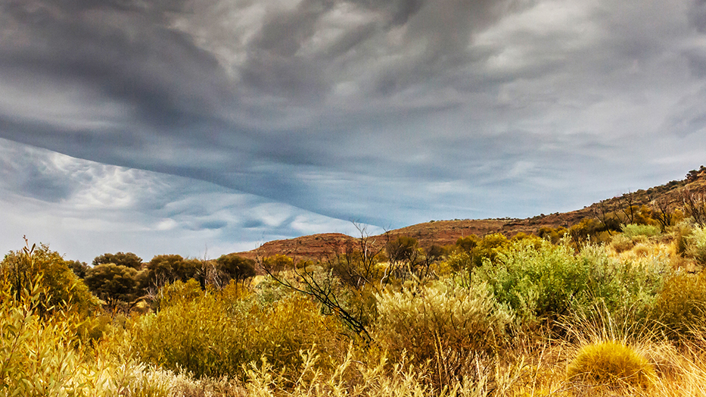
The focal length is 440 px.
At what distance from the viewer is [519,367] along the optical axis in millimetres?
3510

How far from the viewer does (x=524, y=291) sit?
6595 mm

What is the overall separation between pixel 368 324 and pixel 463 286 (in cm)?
161

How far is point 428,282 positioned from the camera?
23.6 feet

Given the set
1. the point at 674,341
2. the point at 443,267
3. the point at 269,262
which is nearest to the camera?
the point at 674,341

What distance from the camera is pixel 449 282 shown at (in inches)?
266

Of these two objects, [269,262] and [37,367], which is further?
[269,262]

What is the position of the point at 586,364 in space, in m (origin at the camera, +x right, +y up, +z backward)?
(2.44, -1.74, -4.50)

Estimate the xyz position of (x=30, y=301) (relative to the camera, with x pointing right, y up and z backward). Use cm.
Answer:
(-155, -50, -220)

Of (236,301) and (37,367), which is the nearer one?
(37,367)

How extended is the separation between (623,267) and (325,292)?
5.23 m

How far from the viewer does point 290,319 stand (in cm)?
615

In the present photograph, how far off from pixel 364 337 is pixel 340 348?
464mm

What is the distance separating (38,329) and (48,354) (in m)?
0.19

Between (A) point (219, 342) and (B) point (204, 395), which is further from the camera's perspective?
(A) point (219, 342)

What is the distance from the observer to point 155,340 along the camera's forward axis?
6.21m

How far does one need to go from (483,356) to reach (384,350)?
105 centimetres

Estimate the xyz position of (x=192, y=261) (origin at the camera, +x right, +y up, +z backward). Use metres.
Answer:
(-12.22, -4.84, -34.55)

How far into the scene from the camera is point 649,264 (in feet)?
27.7

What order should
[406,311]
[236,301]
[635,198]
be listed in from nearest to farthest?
[406,311] → [236,301] → [635,198]

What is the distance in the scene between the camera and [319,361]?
5477 mm

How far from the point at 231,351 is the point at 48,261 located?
739cm

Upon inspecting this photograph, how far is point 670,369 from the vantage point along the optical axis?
15.4 ft
